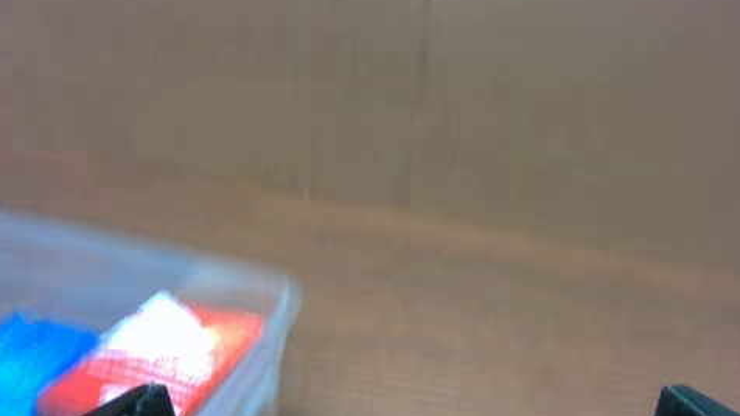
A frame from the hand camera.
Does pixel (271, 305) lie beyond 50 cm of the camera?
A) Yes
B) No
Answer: B)
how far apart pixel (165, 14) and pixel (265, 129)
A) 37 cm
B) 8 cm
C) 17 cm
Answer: C)
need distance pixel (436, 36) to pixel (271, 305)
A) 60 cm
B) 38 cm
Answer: B)
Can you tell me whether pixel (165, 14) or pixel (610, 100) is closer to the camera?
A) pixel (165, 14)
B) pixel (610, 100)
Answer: B)
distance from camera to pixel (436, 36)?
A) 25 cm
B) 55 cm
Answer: B)
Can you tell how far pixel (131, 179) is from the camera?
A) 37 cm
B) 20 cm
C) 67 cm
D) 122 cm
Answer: C)
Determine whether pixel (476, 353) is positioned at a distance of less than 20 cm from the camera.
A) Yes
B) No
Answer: B)
